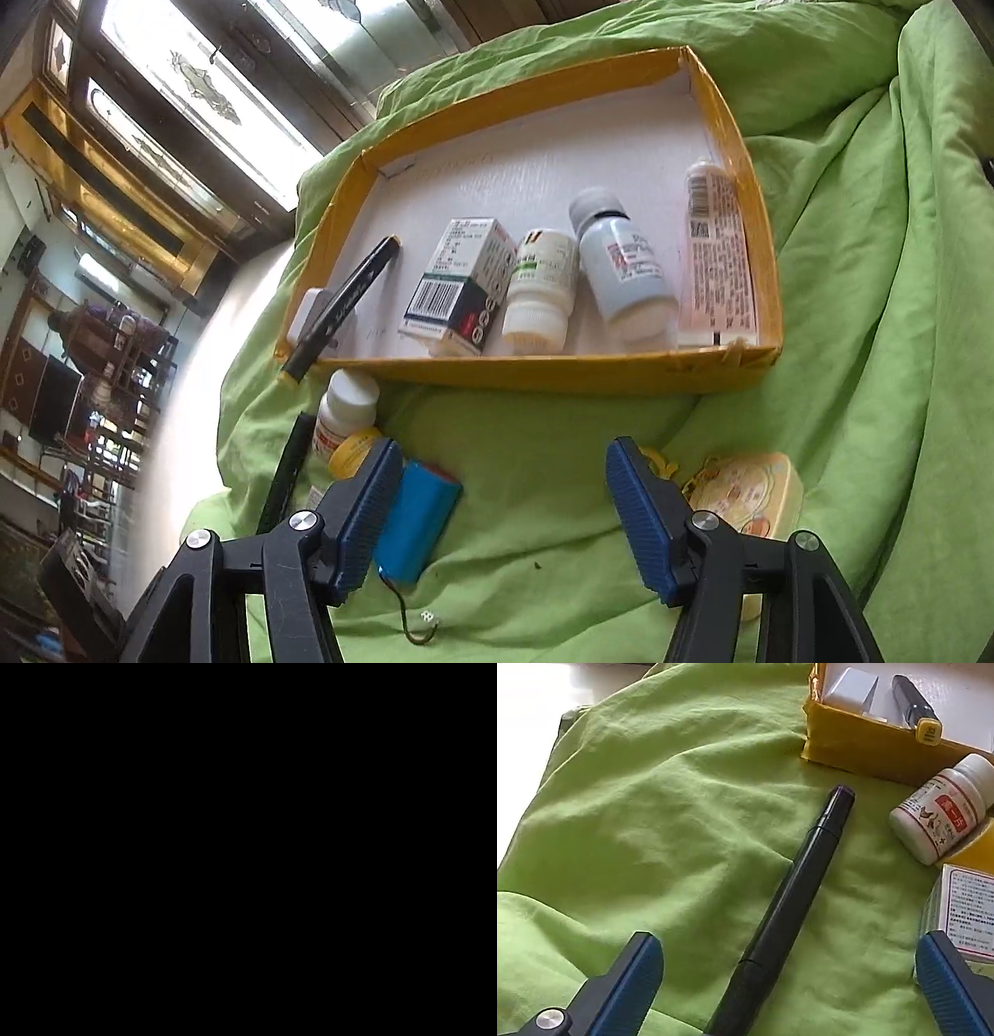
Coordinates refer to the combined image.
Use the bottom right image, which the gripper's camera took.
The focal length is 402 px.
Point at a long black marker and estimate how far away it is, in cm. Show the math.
Pixel: (781, 916)
Edges: (764, 915), (798, 933)
Span in pixels = √((798 - 764)² + (933 - 915)²) = 38 px
True span ≈ 1.5 cm
Distance from the camera = focal length · true span / span in pixels = 402 · 1.5 / 38 = 15.9 cm
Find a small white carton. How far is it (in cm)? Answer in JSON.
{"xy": [975, 914], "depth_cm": 15.0}
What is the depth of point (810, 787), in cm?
22.2
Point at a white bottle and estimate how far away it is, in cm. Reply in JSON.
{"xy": [945, 807], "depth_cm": 18.6}
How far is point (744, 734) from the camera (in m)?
0.231
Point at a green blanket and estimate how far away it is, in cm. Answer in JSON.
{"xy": [678, 807], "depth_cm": 17.5}
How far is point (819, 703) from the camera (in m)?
0.213
